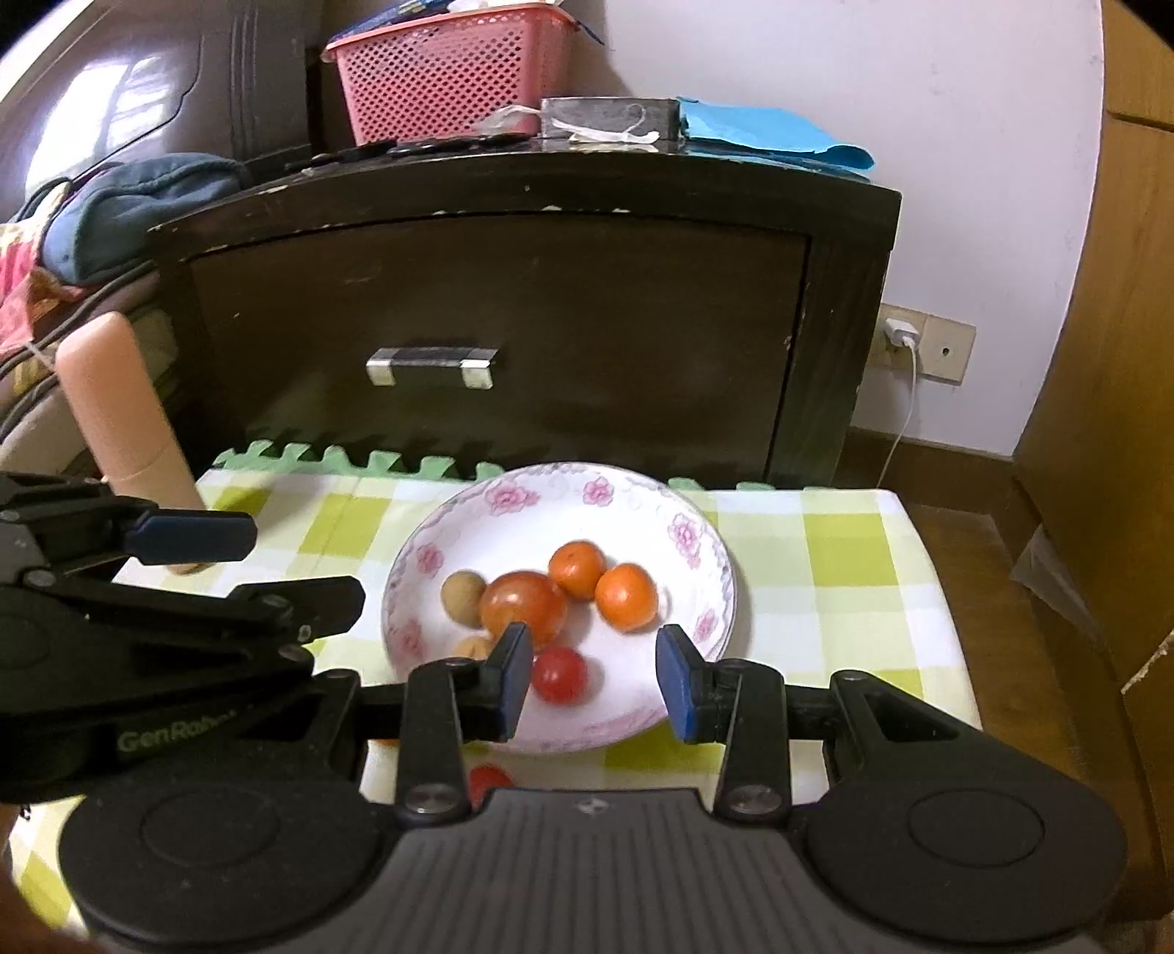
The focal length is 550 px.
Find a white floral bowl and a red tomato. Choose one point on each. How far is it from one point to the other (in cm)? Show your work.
White floral bowl: pixel (503, 525), depth ≈ 33.2 cm
Red tomato: pixel (560, 677), depth ≈ 24.3 cm
Difference in the image plane ≈ 7.8 cm
Depth difference = 33.2 - 24.3 = 8.9 cm
Distance = √(difference in the image plane² + depth difference²) = √(7.8² + 8.9²) = 11.8 cm
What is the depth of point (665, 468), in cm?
37.3
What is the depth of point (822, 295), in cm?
27.1
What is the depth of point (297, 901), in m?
0.04
